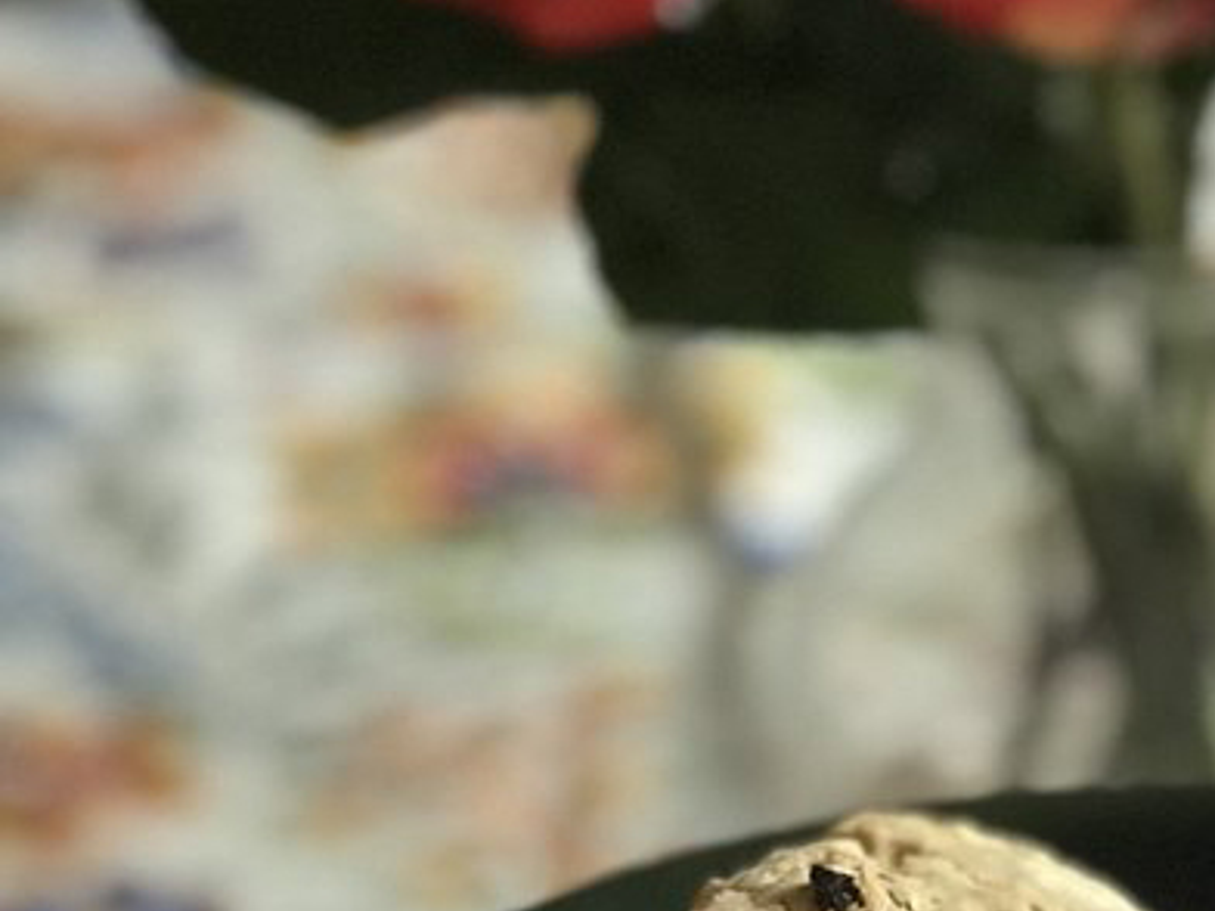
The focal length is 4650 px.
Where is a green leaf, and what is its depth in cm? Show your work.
Pixel: (832, 159)
Endpoints: (584, 196), (1086, 116)
Size in the image = √((1086 - 584)² + (196 - 116)²) = 508 px
Actual size ≈ 6.8 cm
Depth = focal length × actual size / size in the image = 4650 × 6.8 / 508 = 62.2 cm
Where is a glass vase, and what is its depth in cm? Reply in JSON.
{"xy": [1114, 556], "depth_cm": 66.8}
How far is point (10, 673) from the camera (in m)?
0.769
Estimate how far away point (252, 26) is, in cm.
61.0
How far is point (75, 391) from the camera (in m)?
0.852
